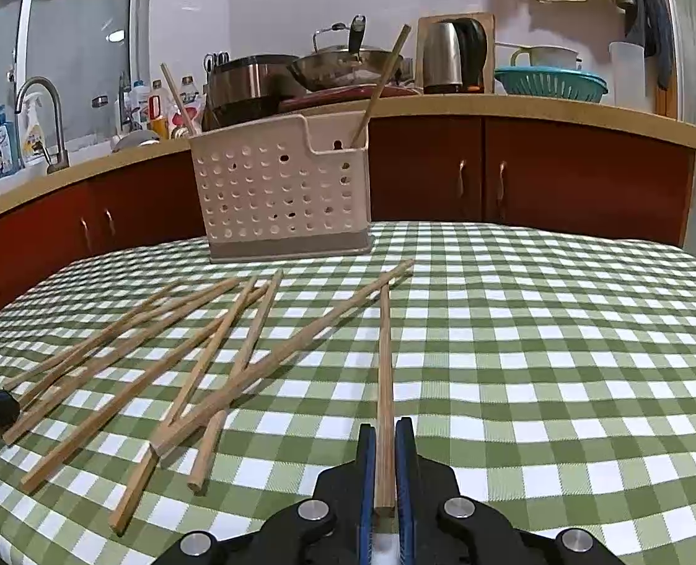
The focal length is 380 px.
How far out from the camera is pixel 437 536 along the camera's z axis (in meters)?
0.062

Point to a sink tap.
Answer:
[60,129]

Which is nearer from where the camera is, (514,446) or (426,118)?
(514,446)

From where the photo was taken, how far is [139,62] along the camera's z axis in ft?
4.159

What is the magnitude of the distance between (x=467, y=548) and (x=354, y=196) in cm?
33.9

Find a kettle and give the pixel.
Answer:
(452,57)

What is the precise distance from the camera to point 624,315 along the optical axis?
0.227 m

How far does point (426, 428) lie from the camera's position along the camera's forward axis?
151 millimetres

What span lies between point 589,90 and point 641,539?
94.2 cm

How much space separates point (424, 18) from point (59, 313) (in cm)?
128.6

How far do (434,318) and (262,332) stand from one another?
0.380 feet

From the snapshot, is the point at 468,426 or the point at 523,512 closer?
the point at 523,512

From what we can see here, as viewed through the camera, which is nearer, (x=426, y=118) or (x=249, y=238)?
(x=249, y=238)

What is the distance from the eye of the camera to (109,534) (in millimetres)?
107

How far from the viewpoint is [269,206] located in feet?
1.237

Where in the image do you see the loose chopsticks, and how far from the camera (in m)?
(197,376), 0.201 m

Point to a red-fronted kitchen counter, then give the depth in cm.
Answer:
(535, 166), 57.2 cm

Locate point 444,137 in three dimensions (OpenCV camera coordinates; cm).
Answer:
(16.8, -26.9, 64.6)

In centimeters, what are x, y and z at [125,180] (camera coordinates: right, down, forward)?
(-53.5, -26.3, 78.3)

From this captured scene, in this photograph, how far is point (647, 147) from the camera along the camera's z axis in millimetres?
443

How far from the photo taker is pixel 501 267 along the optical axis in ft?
1.060
